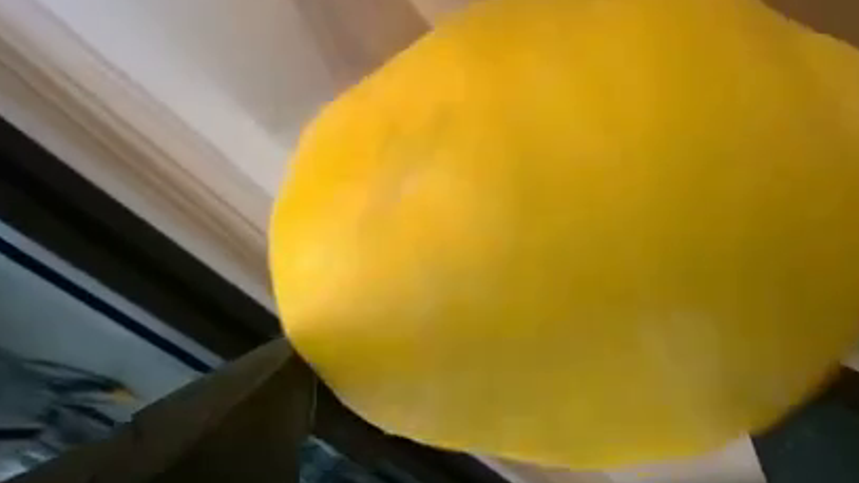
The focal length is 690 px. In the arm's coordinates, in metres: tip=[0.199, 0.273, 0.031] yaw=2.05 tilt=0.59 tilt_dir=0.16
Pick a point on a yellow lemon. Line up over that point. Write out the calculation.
Yellow lemon: pixel (598, 211)
Where the gripper would land: (562, 215)
Offset right in the picture ≈ 0.004 m
Offset up in the picture ≈ 0.046 m
Picture right, in the arm's axes = (cos(yaw), sin(yaw)) = (cos(2.05), sin(2.05)) = (-0.461, 0.887)
Picture up, in the arm's axes = (-sin(yaw), cos(yaw)) = (-0.887, -0.461)
Move = offset right × picture right + offset up × picture up = 0.004 × (-0.461, 0.887) + 0.046 × (-0.887, -0.461) = (-0.043, -0.018) m
Goal = tip + move = (0.199, 0.273) + (-0.043, -0.018) = (0.156, 0.255) m
Length of the move = √((-0.043)² + (-0.018)²) = 0.047 m
Lined up before moving (within 0.02 m)? 0.047 ≥ 0.02, so no
